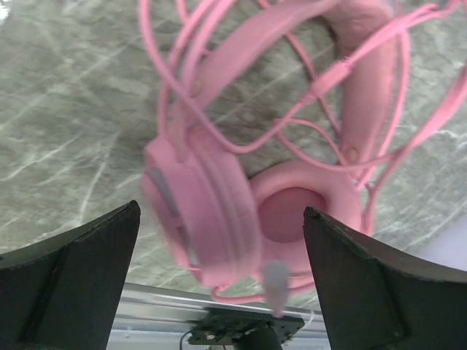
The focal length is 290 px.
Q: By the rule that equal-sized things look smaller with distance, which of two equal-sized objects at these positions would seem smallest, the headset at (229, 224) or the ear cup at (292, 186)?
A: the ear cup
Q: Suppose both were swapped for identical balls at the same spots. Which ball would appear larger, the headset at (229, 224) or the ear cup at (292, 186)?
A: the headset
